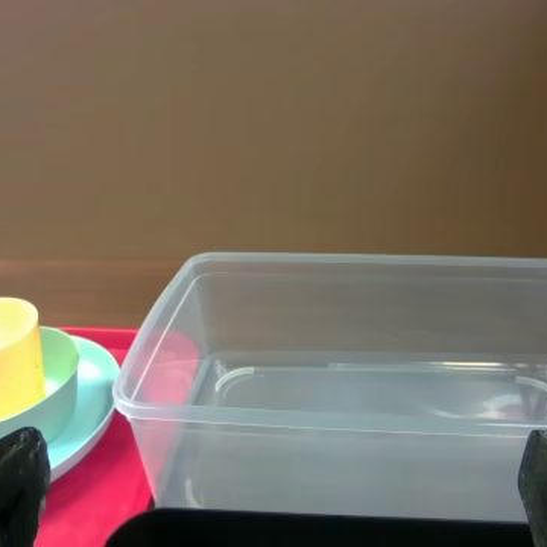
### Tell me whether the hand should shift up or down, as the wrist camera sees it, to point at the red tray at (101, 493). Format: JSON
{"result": "down"}

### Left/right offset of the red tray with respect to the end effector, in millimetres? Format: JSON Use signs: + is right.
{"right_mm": -116}

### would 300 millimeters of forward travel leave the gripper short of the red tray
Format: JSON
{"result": false}

